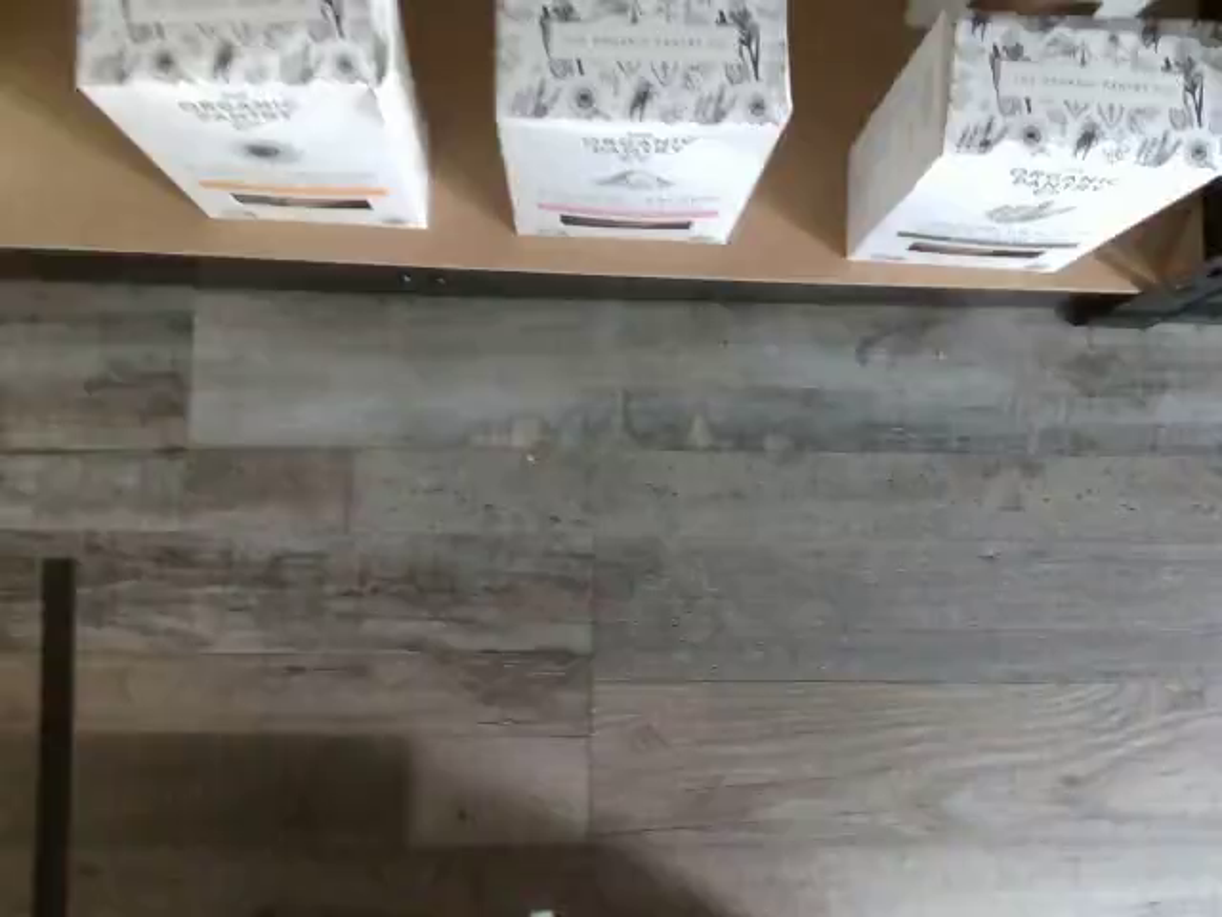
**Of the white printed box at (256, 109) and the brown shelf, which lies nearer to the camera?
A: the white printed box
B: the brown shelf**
A

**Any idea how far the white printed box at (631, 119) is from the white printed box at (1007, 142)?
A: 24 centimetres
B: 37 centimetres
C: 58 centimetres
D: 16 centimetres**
D

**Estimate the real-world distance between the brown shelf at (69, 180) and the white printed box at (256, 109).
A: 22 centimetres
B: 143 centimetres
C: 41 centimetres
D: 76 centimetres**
A

